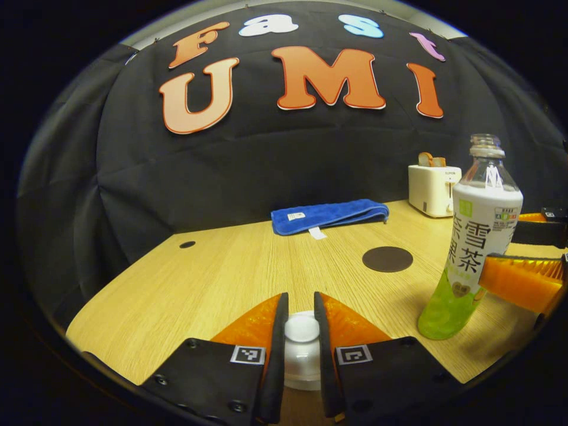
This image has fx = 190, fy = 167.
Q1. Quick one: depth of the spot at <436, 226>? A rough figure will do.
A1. Looks like 37 cm.

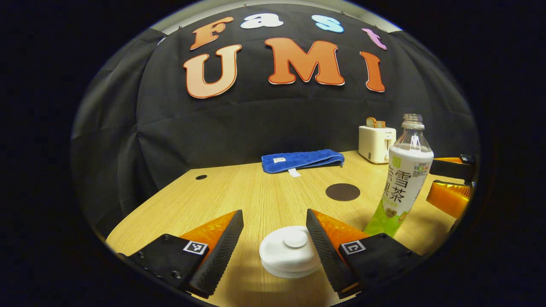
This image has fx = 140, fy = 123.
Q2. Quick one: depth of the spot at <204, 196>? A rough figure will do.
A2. Looks like 38 cm.

